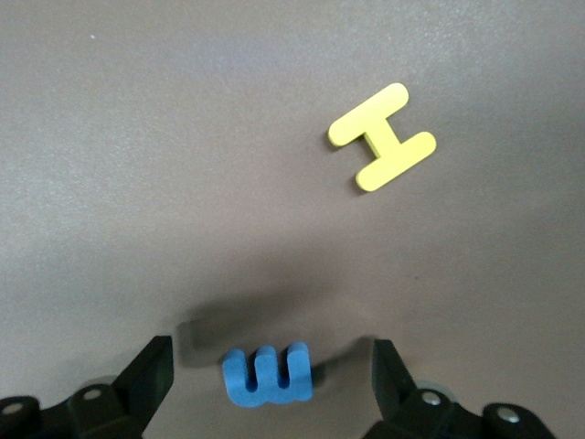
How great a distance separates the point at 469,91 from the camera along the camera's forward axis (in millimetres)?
133

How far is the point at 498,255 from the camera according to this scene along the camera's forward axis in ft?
0.475

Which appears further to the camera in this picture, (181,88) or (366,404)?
(366,404)

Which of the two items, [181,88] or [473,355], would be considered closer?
[181,88]

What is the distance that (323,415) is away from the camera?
0.518 ft

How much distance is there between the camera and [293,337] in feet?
0.494

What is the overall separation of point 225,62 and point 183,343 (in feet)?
0.376

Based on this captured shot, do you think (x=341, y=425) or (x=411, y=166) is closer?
(x=411, y=166)

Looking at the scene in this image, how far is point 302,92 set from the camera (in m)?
0.132

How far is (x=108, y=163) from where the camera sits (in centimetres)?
13.7

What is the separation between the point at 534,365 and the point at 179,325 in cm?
15.5

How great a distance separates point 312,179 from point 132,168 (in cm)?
7.0

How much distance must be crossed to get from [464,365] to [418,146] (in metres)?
0.098

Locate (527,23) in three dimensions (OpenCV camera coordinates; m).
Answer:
(0.085, -0.073, 0.128)

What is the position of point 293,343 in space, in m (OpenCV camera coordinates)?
(-0.001, 0.051, 0.151)

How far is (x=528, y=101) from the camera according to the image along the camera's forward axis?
134mm

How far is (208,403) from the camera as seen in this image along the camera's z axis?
0.156 m

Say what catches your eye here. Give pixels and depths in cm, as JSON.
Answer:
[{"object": "blue m-like letter", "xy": [268, 375], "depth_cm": 14.7}]
